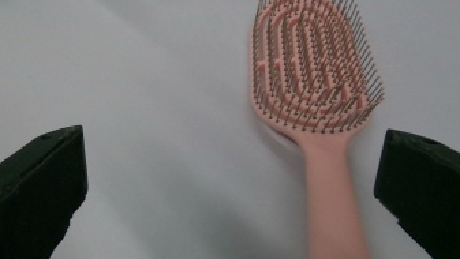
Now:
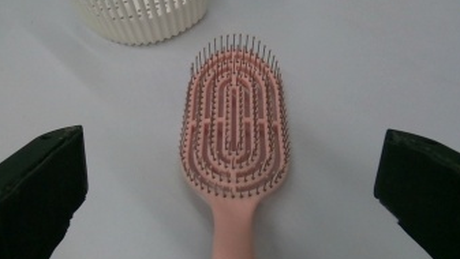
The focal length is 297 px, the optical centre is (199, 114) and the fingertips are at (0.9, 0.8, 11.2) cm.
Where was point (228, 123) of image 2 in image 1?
[301, 63]
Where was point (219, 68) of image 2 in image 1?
[286, 7]
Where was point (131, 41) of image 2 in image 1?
out of view
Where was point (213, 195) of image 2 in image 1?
[299, 130]
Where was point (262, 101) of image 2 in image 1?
[334, 42]
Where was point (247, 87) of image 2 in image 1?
[317, 28]
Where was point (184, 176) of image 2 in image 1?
[260, 114]
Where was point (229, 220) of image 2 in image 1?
[321, 155]
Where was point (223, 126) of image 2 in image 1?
[296, 65]
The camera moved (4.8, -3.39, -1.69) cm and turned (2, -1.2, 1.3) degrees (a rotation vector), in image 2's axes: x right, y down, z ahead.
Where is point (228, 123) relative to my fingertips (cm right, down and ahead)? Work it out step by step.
Same point in image 1: (301, 63)
Lens distortion: small
Without the rotation = (301, 63) rotated by (-2, 1.2, -1.3) degrees = (306, 71)
Parallax in x = 306 − 228 = 78 px
Pixels from centre = 306 − 199 = 107 px
Depth = (focal length × move right − pixels from centre × move ahead) / parallax = (297 × 4.8 − 107 × (-1.69)) / 78 = (1425.6 − (-180.83)) / 78 = 1606.43 / 78 = 20.6 cm
Right of the camera = (x − centre x) × depth / focal length = (228 − 199) × 20.6 / 297 = 2.0 cm
Down from the camera = (y − centre y) × depth / focal length = (123 − 114) × 20.6 / 297 = 0.6 cm
Offset = (right, down, depth) − fingertips = (2.0, 0.6, 20.6) − (0.9, 0.8, 11.2) = (1.1, -0.2, 9.4) cm
Between the fingers? no
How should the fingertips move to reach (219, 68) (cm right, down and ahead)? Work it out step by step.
Same point in image 1: (286, 7)
Lens distortion: small
Without the rotation = (286, 7) rotated by (-2, 1.2, -1.3) degrees = (289, 16)
Parallax in x = 289 − 219 = 70 px
Pixels from centre = 289 − 199 = 90 px
Depth = (focal length × move right − pixels from centre × move ahead) / parallax = (297 × 4.8 − 90 × (-1.69)) / 70 = (1425.6 − (-152.1)) / 70 = 1577.7 / 70 = 22.5 cm
Right of the camera = (x − centre x) × depth / focal length = (219 − 199) × 22.5 / 297 = 1.5 cm
Down from the camera = (y − centre y) × depth / focal length = (68 − 114) × 22.5 / 297 = -3.5 cm
Offset = (right, down, depth) − fingertips = (1.5, -3.5, 22.5) − (0.9, 0.8, 11.2) = (0.6, -4.3, 11.3) cm
Between the fingers? no
